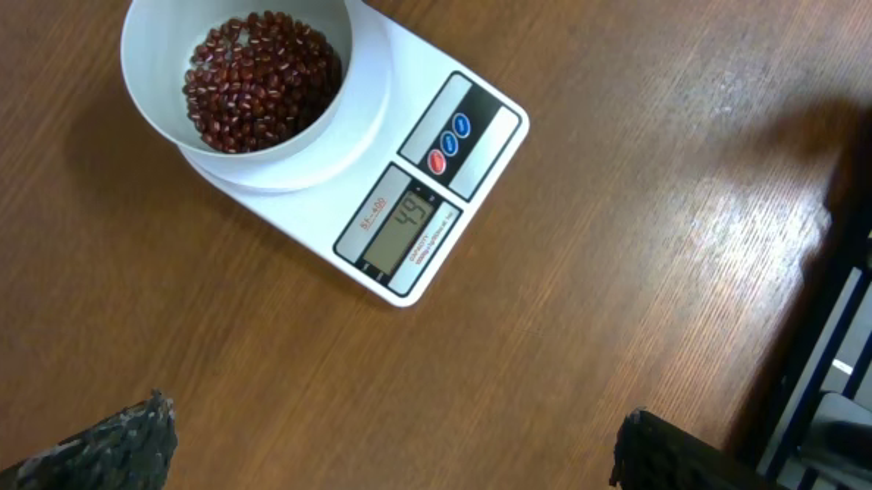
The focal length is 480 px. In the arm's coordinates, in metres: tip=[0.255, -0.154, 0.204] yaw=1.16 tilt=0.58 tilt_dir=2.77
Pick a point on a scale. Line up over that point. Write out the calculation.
Scale: at (400, 167)
Where the gripper would land: (410, 359)
Error right in the image ≈ -0.008 m
Error up in the image ≈ 0.120 m
Image right, in the arm's axes = (cos(yaw), sin(yaw)) = (cos(1.16), sin(1.16)) = (0.399, 0.917)
Image up, in the arm's axes = (-sin(yaw), cos(yaw)) = (-0.917, 0.399)
Move = error right × image right + error up × image up = -0.008 × (0.399, 0.917) + 0.120 × (-0.917, 0.399) = (-0.113, 0.041) m
Target = tip + move = (0.255, -0.154) + (-0.113, 0.041) = (0.142, -0.113) m
Distance to move = √((-0.113)² + 0.041²) = 0.120 m
Lined up already (within 0.02 m)? 0.120 ≥ 0.02, so no
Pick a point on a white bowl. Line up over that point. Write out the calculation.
White bowl: at (169, 24)
Where the gripper would land: (410, 359)
Error right in the image ≈ -0.134 m
Error up in the image ≈ 0.186 m
Image right, in the arm's axes = (cos(yaw), sin(yaw)) = (cos(1.16), sin(1.16)) = (0.399, 0.917)
Image up, in the arm's axes = (-sin(yaw), cos(yaw)) = (-0.917, 0.399)
Move = error right × image right + error up × image up = -0.134 × (0.399, 0.917) + 0.186 × (-0.917, 0.399) = (-0.224, -0.049) m
Target = tip + move = (0.255, -0.154) + (-0.224, -0.049) = (0.031, -0.203) m
Distance to move = √((-0.224)² + (-0.049)²) = 0.229 m
Lined up already (within 0.02 m)? 0.229 ≥ 0.02, so no
